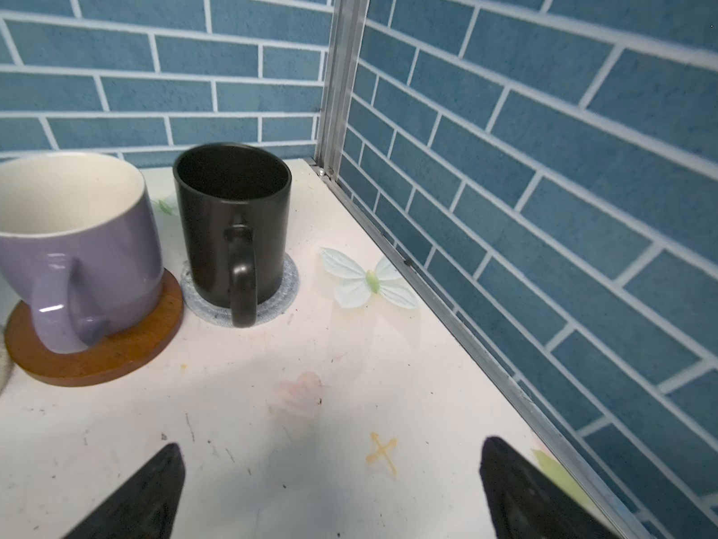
The side-to-side move that centers the gripper on the lavender cup near <77, 242> is 132 mm to the left.
The jaws are nearer to one of the pale woven round and the black cup near <230, 223>, namely the black cup.
The brown disc lies to the gripper's left.
Measured along the approach axis, the fingertips are short of the lavender cup near <77, 242> by 87 mm.
The approach-axis offset between the TCP and the brown disc is 98 mm.
Pointing the TCP at the lavender cup near <77, 242> means moving it in the image up.
